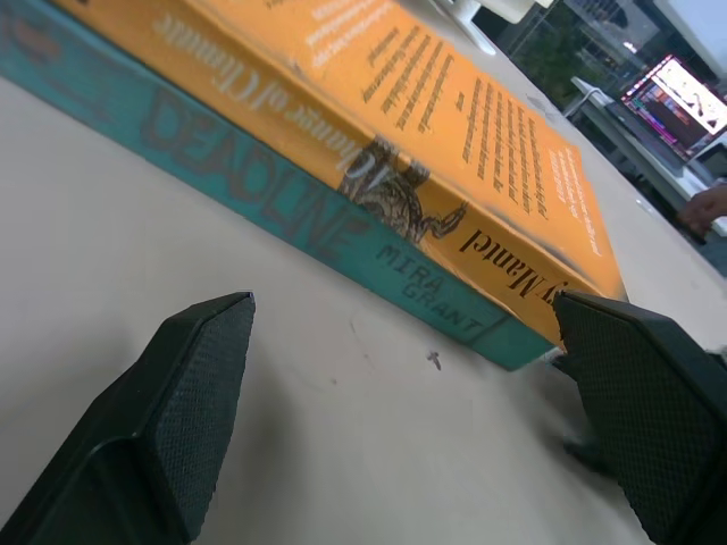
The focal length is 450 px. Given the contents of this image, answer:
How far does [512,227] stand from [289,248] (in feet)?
0.26

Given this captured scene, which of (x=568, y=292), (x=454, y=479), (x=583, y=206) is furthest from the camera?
(x=583, y=206)

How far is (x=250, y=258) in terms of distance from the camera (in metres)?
0.15

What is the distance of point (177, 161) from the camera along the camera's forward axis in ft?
0.50

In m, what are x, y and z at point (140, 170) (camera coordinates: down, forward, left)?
(-0.036, 0.150, 0.076)

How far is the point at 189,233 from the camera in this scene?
14.7 cm

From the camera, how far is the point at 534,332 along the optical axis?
0.572 feet

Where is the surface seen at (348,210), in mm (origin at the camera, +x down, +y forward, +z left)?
(-23, 155, 6)

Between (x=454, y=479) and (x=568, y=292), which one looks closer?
(x=568, y=292)

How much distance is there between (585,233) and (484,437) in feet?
0.30

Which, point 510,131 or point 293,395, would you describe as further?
point 510,131

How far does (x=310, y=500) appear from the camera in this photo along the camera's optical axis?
11.3 centimetres

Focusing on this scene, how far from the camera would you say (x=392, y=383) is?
0.514 ft

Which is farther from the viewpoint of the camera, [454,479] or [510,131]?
[510,131]

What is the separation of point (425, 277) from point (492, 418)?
0.06 m

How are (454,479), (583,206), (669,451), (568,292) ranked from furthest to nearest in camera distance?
(583,206)
(454,479)
(568,292)
(669,451)

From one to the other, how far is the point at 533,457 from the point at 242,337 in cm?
13.3

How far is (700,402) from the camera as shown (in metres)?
0.06

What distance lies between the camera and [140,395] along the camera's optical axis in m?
0.06

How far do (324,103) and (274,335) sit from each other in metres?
0.07

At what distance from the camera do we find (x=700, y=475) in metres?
0.06

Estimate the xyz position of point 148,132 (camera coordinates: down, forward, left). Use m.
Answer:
(-0.048, 0.147, 0.072)

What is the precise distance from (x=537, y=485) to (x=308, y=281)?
0.11 meters
